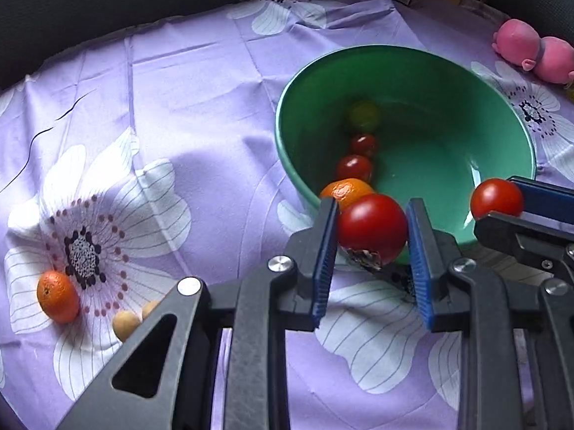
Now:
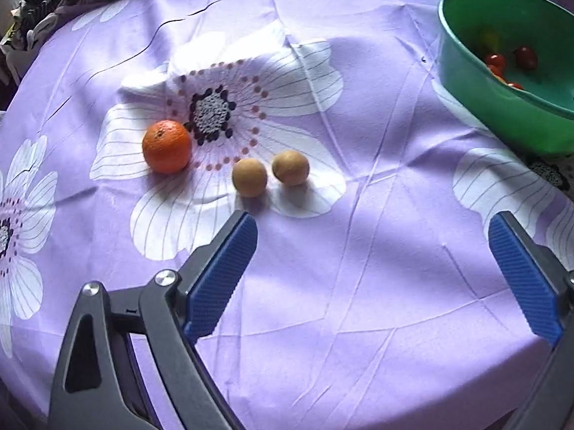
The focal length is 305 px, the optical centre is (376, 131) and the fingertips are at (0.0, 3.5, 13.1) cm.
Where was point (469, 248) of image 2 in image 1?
[339, 392]
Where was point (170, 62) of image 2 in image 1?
[40, 195]
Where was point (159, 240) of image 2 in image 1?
[81, 387]
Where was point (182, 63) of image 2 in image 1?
[49, 200]
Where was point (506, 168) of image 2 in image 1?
[369, 310]
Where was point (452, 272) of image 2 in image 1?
[326, 413]
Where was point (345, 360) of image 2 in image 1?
out of view
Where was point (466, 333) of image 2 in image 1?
out of view
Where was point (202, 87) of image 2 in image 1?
[69, 230]
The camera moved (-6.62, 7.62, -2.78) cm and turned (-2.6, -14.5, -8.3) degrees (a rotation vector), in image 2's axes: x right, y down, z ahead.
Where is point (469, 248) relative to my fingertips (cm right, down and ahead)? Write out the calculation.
Match in image 1: (339, 392)
Lens distortion: too large to triangulate
Depth ≈ 17.0 cm
Right of the camera ≈ 5.6 cm
Down from the camera ≈ 7.1 cm
From the fingertips = (right, down, depth) - fingertips = (5.6, 7.1, 17.0) - (0.0, 3.5, 13.1) = (5.6, 3.6, 3.9) cm
Between the fingers? no
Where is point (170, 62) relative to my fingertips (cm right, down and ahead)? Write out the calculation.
Match in image 1: (40, 195)
Lens distortion: too large to triangulate
Depth ≈ 23.9 cm
Right of the camera ≈ -19.9 cm
Down from the camera ≈ -6.7 cm
From the fingertips = (right, down, depth) - fingertips = (-19.9, -6.7, 23.9) - (0.0, 3.5, 13.1) = (-19.9, -10.2, 10.8) cm
Between the fingers? no
